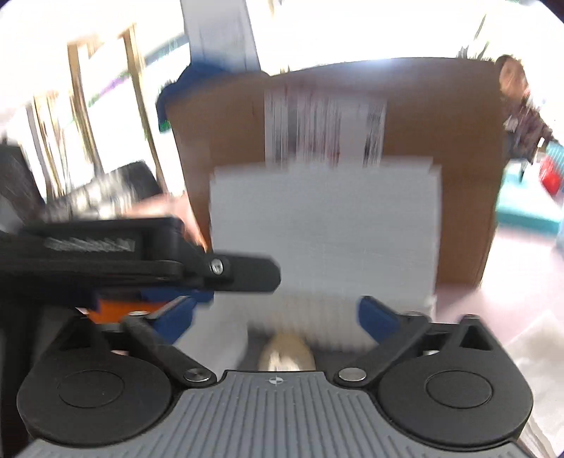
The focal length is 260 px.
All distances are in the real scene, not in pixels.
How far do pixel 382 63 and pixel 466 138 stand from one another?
108 millimetres

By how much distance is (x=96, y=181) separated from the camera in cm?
142.5

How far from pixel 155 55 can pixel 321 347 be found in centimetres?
297.3

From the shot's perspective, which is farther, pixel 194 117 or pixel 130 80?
pixel 130 80

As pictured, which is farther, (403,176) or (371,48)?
(371,48)

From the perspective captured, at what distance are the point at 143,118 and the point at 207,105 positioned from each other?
2647 mm

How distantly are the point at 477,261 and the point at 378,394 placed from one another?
0.996 feet

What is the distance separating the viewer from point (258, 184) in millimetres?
229

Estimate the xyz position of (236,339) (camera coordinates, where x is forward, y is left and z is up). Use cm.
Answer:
(29.1, 4.4, -12.1)

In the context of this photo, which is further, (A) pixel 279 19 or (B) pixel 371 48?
(B) pixel 371 48

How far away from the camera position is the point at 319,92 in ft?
0.759

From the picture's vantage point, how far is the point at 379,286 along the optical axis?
0.190 m

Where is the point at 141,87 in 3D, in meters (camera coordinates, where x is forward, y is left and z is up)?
(2.160, 1.371, 1.538)

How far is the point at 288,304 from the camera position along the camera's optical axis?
244mm

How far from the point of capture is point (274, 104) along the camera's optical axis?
0.256 m

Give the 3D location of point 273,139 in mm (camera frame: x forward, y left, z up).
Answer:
(277, 0, 107)

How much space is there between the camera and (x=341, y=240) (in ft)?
0.659

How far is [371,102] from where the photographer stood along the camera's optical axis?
21.7 centimetres

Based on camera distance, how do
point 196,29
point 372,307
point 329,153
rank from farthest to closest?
point 196,29 → point 329,153 → point 372,307

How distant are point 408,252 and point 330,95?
165mm

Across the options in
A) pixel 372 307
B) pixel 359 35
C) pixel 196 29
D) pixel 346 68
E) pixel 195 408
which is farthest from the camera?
pixel 359 35

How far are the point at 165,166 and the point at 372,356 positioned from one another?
2723 mm

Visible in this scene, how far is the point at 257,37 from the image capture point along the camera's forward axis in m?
1.265
